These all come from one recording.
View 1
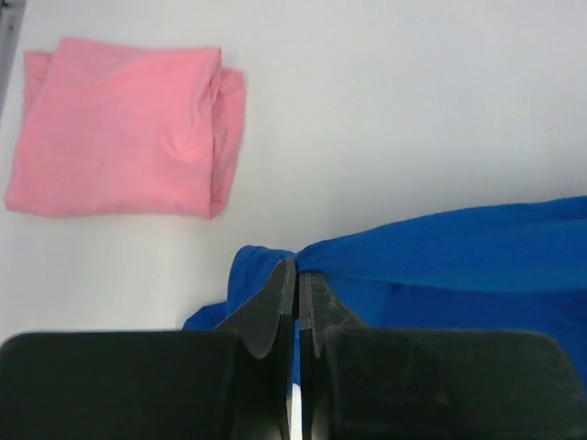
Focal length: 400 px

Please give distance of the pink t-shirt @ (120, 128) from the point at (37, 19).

Straight line: 8.6 in.

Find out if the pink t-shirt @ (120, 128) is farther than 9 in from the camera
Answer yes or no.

yes

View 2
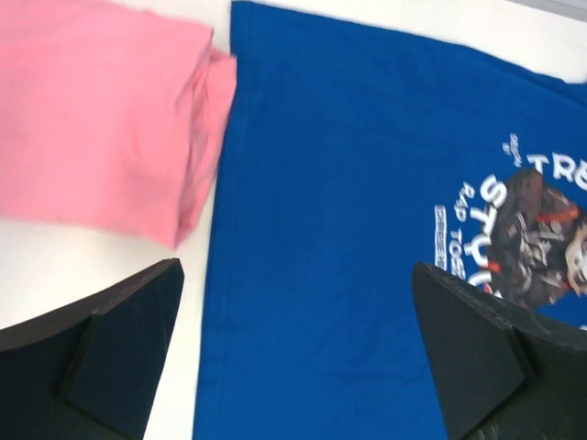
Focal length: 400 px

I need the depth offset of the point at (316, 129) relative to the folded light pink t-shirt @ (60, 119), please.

The point at (316, 129) sits 2.3 in further back.

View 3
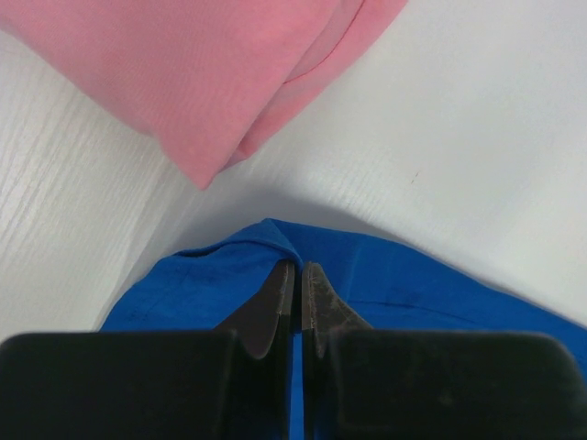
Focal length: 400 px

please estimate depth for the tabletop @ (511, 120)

It's about 8.8 in away.

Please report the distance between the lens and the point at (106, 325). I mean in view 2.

Around 3.7 in.

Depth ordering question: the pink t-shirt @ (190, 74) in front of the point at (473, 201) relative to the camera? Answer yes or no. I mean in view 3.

yes

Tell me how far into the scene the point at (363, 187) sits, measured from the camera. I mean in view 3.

Depth: 8.7 in.

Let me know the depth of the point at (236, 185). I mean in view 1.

Close to 17.8 in.

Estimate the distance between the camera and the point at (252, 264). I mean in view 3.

Looks like 8.6 in.

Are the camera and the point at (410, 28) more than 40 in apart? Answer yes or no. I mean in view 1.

no

